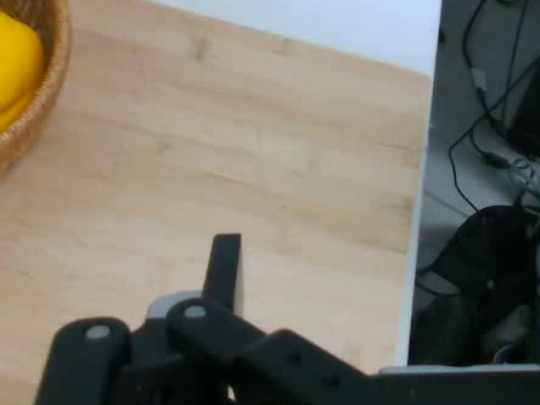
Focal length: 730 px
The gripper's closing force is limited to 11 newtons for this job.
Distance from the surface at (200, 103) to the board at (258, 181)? It comes to 80 millimeters.
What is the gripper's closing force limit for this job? 11 newtons
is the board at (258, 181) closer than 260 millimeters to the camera no
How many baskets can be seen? There is one basket in view.
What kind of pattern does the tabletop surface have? It has a light wood grain pattern.
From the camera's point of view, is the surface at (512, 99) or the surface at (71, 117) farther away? It would be the surface at (512, 99).
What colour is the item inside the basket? The item in the basket is yellow.
